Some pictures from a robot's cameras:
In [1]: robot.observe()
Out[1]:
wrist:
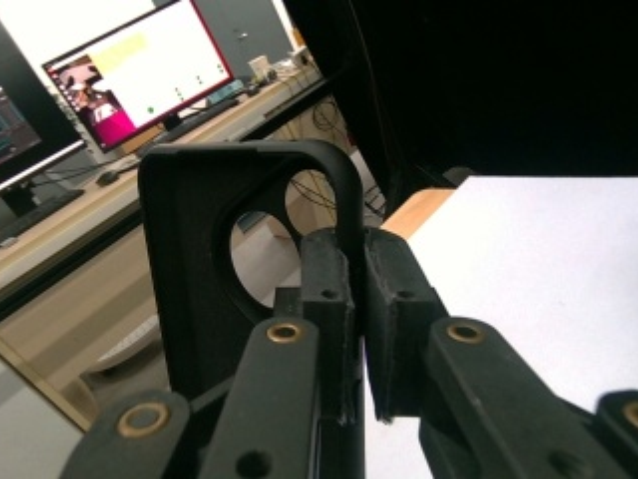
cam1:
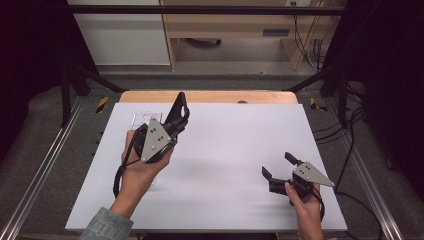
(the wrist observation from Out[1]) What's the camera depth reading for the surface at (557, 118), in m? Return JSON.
{"estimate_m": 1.34}
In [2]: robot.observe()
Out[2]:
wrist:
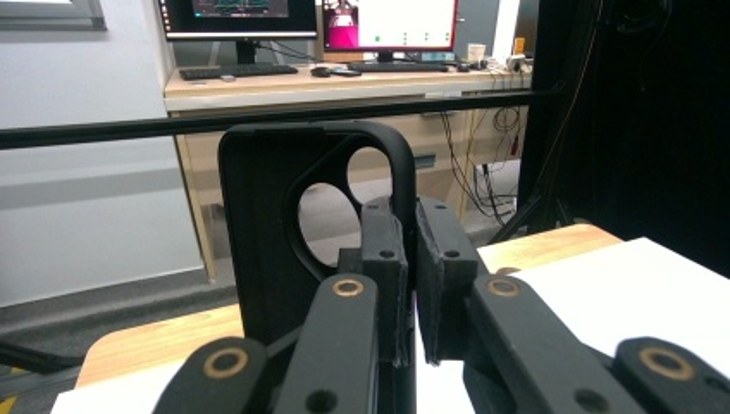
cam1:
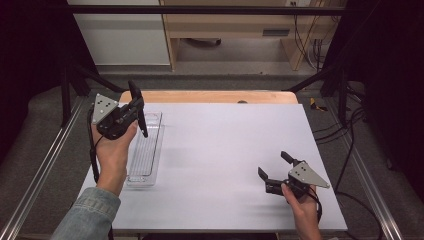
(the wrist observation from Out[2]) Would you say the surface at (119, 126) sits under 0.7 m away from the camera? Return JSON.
{"estimate": false}
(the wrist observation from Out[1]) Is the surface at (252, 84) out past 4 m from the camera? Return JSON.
{"estimate": false}
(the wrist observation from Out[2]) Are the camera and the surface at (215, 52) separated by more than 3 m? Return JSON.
{"estimate": false}
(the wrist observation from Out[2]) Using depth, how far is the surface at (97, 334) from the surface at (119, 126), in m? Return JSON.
{"estimate_m": 0.80}
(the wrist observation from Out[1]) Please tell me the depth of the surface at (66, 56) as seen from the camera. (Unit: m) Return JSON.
{"estimate_m": 1.48}
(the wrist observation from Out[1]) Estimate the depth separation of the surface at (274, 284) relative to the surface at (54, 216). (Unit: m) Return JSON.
{"estimate_m": 0.60}
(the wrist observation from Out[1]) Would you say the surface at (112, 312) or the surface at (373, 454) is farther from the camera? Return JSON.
{"estimate": "surface at (112, 312)"}
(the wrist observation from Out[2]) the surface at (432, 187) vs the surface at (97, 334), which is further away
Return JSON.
{"estimate": "surface at (432, 187)"}
